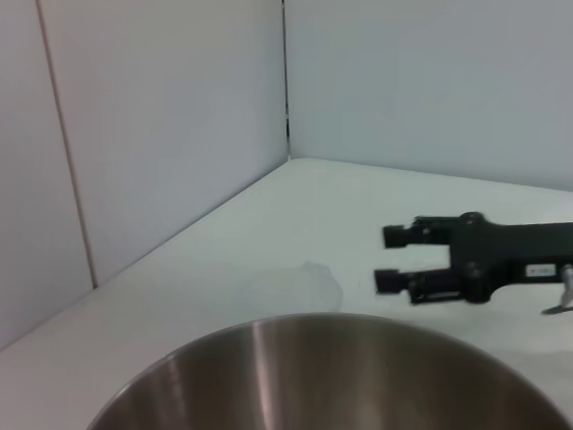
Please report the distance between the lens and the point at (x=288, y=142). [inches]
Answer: 34.5 in
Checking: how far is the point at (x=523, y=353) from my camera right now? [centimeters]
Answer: 45.4 cm
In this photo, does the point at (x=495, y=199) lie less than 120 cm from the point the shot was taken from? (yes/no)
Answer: Yes
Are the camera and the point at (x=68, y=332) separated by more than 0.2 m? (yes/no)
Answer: Yes
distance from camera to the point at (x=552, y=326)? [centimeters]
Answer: 48.1 cm
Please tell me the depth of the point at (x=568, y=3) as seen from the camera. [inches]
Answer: 26.2 in
